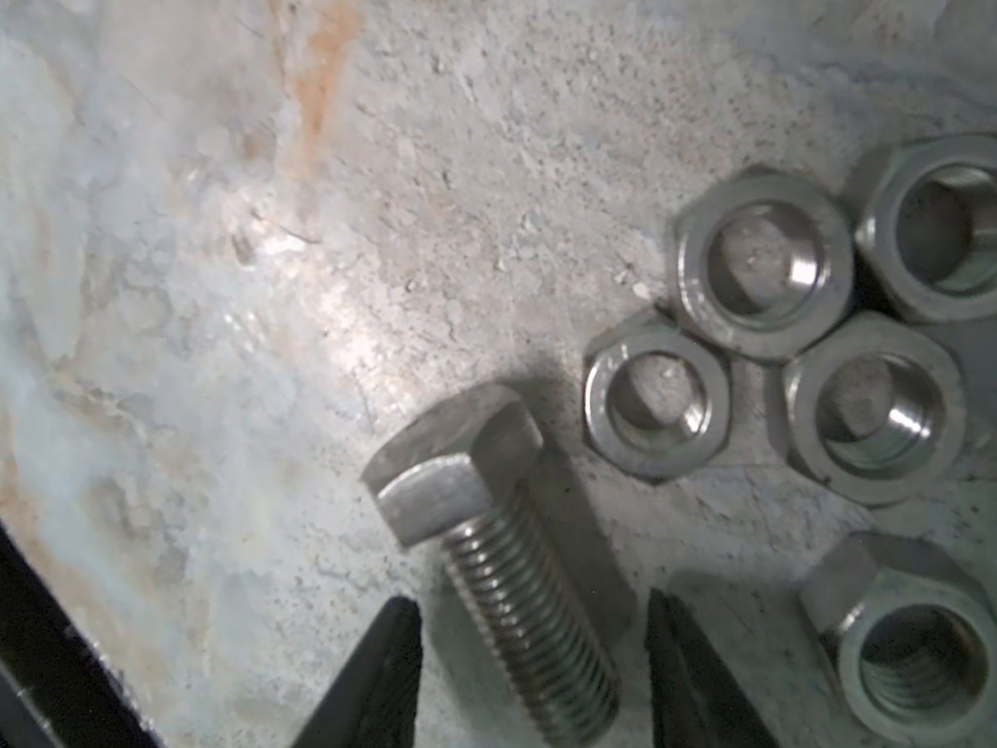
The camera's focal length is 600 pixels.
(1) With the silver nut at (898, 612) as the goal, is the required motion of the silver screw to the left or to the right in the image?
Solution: Right.
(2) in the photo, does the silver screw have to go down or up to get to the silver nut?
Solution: Down.
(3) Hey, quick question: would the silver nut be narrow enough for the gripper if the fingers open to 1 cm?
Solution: No.
